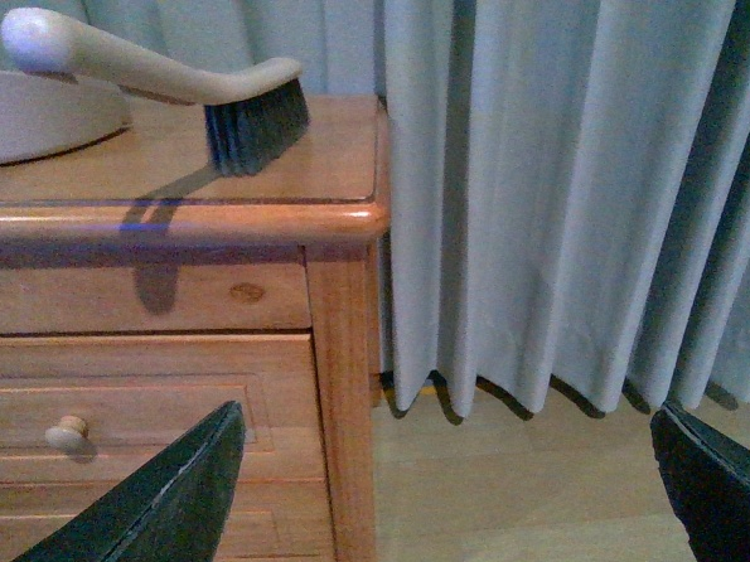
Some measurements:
**How far would my fingertips travel in a straight line to get to the round pale drawer knob @ (64, 434) in cm?**
39.4 centimetres

